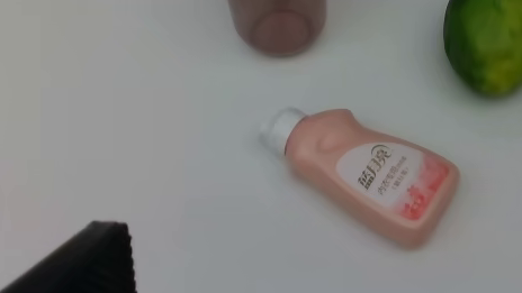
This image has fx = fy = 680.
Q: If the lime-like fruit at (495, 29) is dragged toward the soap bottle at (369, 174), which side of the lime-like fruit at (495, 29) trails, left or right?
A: Right
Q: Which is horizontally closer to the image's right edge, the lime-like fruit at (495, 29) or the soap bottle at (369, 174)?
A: The lime-like fruit
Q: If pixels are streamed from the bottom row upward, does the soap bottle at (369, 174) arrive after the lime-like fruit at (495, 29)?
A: No
